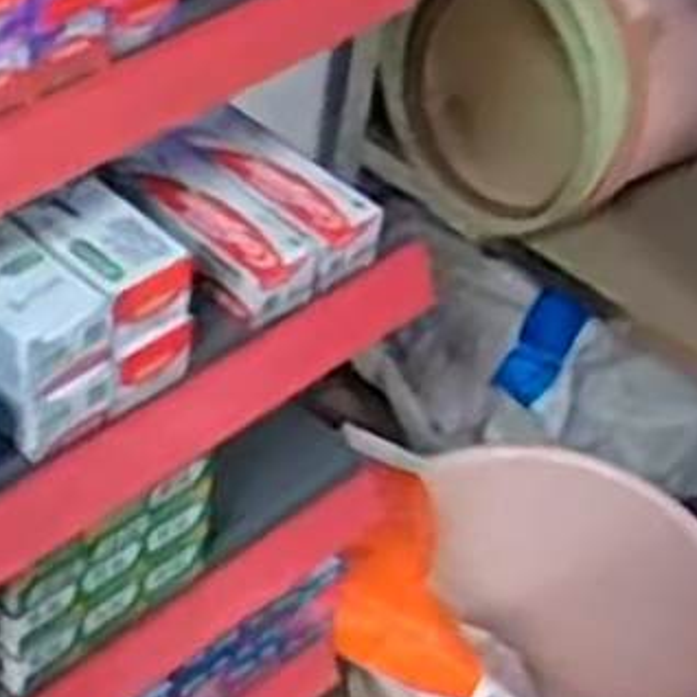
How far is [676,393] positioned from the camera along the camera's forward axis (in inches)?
75.28

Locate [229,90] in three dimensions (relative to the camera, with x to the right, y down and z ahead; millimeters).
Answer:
(-64, -137, 934)

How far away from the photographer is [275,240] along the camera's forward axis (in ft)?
3.21

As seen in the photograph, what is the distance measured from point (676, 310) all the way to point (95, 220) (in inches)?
32.45

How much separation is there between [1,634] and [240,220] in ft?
0.89

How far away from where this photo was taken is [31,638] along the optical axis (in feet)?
3.24

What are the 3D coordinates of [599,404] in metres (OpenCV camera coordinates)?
(0.270, 0.061, 1.933)

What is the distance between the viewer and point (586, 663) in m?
1.71

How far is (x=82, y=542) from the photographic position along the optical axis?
954 millimetres

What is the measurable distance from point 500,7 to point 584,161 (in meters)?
0.17

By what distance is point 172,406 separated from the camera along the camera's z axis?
37.35 inches

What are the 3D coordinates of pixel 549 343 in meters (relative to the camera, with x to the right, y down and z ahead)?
(0.201, -0.005, 1.801)

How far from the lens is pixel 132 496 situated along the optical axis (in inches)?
37.75

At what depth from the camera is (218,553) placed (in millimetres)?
1120

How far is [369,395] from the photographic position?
6.144 ft
